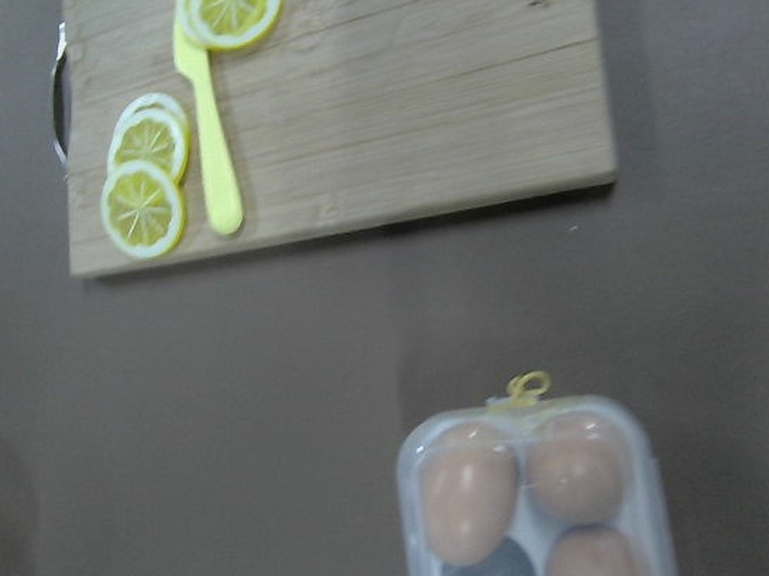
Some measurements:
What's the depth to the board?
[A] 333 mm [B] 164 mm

[A] 333 mm

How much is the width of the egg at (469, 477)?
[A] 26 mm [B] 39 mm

[B] 39 mm

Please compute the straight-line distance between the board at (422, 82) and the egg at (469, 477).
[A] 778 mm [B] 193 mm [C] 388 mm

[B] 193 mm

